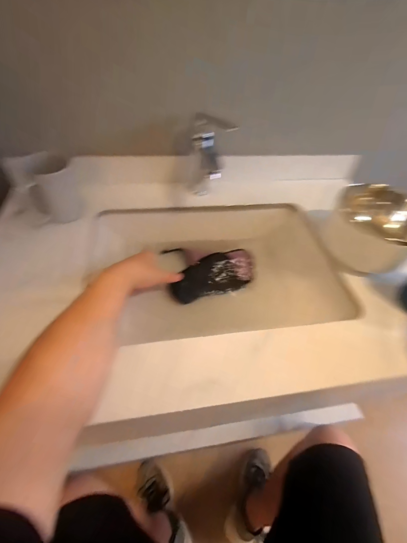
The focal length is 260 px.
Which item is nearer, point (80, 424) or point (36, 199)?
point (80, 424)

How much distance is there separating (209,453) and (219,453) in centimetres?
3.5

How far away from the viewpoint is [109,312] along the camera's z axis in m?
0.369

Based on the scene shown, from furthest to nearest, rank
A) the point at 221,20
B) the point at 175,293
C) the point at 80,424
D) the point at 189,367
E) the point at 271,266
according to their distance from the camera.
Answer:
the point at 221,20, the point at 271,266, the point at 175,293, the point at 189,367, the point at 80,424

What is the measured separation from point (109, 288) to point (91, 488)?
1.403 feet

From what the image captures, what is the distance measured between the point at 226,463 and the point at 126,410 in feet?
2.667

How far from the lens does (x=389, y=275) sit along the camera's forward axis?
44.4 centimetres

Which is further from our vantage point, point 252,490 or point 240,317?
point 252,490

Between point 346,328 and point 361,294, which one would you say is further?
point 361,294

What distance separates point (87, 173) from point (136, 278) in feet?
0.761

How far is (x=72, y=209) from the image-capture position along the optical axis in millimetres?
499

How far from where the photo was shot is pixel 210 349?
0.365 m

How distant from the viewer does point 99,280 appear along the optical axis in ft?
1.226

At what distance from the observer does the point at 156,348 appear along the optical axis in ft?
1.162

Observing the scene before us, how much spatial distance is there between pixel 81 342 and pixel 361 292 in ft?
1.465

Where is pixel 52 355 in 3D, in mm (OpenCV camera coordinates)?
(-166, 92, 286)

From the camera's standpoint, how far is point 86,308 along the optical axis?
346 mm

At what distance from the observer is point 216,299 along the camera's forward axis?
0.571 m

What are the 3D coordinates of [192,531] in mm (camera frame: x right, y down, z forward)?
(-34, 821, 822)

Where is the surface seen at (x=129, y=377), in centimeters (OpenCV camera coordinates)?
(-9.3, 13.2, 32.4)

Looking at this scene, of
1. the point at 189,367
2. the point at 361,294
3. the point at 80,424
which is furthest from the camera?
the point at 361,294

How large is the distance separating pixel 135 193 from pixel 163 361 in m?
0.388

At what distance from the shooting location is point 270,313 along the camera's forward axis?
543mm
